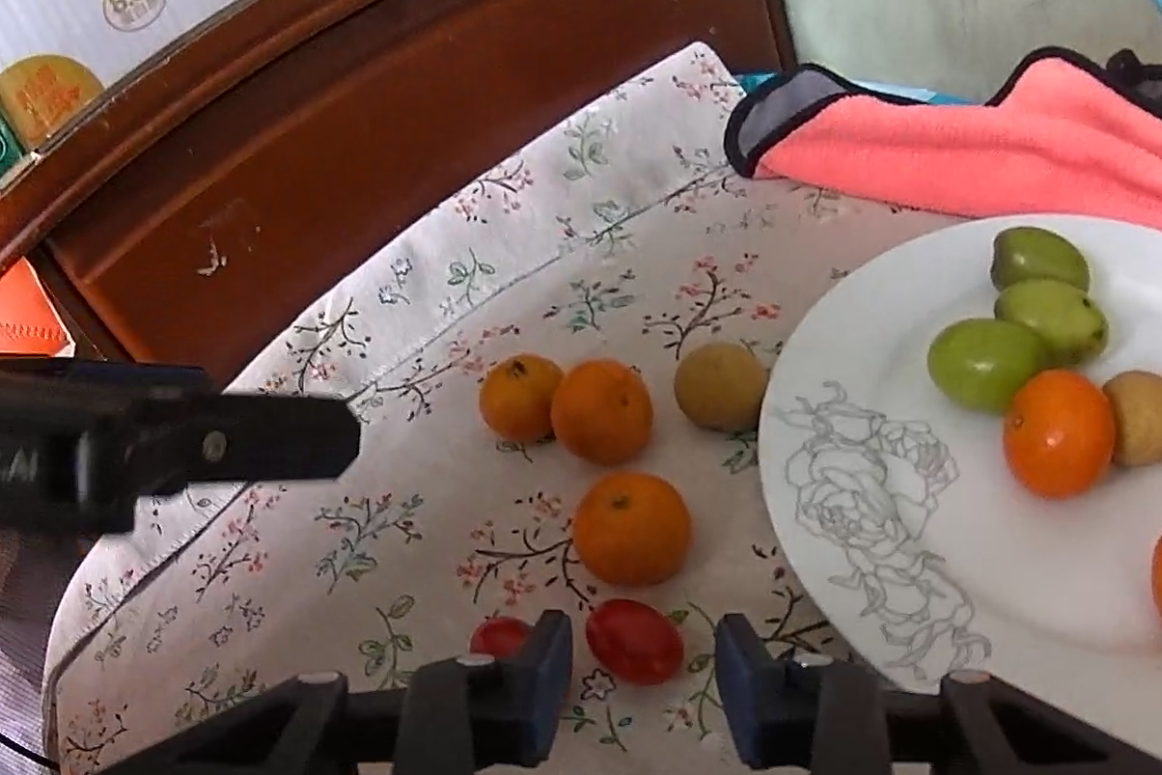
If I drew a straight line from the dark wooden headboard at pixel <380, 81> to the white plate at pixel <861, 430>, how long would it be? Approximately 27.2 cm
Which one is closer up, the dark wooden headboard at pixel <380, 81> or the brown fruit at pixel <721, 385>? The brown fruit
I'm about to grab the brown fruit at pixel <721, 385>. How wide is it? Approximately 2.9 cm
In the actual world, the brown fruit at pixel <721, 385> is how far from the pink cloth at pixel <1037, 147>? Approximately 17.6 cm
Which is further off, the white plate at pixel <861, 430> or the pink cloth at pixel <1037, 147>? The pink cloth
